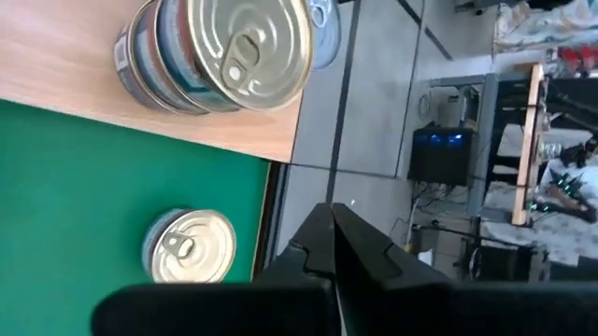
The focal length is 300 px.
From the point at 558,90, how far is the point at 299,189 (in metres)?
2.421

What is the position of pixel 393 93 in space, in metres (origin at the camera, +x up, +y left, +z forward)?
(0.586, -0.764, 2.408)

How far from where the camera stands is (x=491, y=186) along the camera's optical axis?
259.3cm

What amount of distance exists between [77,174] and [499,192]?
9.833ft

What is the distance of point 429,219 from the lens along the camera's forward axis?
3.104 metres

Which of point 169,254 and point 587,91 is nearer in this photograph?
point 169,254

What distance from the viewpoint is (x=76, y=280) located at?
0.258 metres

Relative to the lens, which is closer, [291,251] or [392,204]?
[291,251]

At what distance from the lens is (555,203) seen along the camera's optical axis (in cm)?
252.8

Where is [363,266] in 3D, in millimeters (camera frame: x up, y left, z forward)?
(-22, -14, 66)

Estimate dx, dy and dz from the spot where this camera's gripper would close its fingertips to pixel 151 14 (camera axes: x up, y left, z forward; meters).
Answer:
(0.110, 0.097, 0.070)

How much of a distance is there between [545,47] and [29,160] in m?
4.793

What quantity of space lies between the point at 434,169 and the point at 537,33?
250.9 centimetres

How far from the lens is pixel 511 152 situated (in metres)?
2.499

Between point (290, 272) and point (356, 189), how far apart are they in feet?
7.013

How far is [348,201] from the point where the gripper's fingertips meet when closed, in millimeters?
2018

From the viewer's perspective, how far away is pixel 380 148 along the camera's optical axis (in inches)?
91.87

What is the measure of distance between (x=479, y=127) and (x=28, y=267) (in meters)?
2.888

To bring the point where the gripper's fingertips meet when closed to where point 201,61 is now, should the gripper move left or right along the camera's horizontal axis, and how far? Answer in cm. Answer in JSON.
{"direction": "left", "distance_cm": 5.9}

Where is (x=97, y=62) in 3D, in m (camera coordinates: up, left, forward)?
(0.076, 0.145, 0.217)

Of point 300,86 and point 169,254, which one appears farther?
point 169,254

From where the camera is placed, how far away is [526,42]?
12.006 feet

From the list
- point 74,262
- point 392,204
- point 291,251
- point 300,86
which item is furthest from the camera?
point 392,204

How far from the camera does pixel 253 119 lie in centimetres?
32.5

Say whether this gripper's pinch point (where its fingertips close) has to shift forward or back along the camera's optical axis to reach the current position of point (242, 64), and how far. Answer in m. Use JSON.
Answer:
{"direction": "forward", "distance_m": 0.053}

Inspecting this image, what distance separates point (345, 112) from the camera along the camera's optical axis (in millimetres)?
1960

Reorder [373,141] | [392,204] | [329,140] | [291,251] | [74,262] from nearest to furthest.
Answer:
[291,251] < [74,262] < [329,140] < [373,141] < [392,204]
